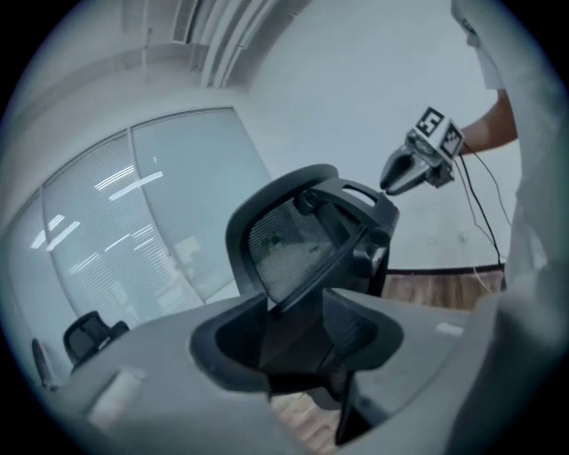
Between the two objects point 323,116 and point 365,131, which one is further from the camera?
point 323,116

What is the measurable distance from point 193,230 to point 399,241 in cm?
157.7

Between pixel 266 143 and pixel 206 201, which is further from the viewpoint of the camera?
pixel 266 143

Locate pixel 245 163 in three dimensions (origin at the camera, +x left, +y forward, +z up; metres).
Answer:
(0.404, 1.138, 0.580)

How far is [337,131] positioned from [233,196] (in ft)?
3.22

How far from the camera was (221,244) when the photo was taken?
3.111ft

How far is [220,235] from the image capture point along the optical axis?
95.1 cm

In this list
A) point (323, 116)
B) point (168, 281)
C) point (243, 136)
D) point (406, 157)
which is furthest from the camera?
point (243, 136)

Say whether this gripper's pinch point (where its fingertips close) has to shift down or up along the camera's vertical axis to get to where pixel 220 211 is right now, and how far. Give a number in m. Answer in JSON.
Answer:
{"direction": "up", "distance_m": 0.176}

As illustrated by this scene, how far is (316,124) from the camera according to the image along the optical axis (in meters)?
0.95

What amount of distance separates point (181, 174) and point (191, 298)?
915 millimetres

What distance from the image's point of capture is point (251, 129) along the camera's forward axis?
1189 millimetres

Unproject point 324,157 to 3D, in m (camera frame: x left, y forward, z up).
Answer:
(-0.304, 1.064, 0.597)

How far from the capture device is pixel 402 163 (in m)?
0.22

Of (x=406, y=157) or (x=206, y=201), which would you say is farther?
(x=206, y=201)

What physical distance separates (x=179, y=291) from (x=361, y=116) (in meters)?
1.76

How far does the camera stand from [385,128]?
2.131 feet

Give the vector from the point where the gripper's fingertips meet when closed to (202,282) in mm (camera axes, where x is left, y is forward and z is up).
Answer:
(638, 718, -347)

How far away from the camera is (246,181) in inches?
44.38

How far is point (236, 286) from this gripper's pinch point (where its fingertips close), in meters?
0.87

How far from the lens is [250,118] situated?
1193mm

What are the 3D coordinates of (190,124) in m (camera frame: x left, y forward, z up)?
(0.873, 0.853, 0.902)

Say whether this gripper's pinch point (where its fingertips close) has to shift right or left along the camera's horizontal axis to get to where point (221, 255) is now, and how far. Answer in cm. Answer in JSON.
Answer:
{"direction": "left", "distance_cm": 52.0}

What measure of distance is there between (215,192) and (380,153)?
1251 millimetres

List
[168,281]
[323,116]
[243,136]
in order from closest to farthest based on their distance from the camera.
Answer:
[168,281] < [323,116] < [243,136]

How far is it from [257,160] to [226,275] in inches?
42.33

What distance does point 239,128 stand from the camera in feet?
3.71
